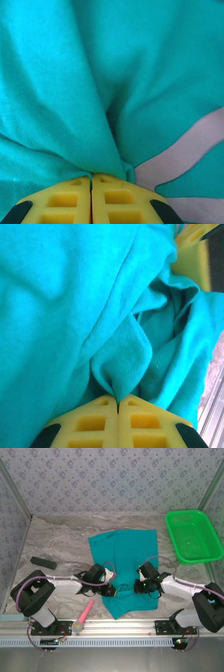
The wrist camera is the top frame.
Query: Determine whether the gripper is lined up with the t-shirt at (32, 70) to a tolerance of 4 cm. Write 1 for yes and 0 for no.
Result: 0
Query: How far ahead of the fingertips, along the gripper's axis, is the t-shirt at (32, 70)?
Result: 1.5 cm
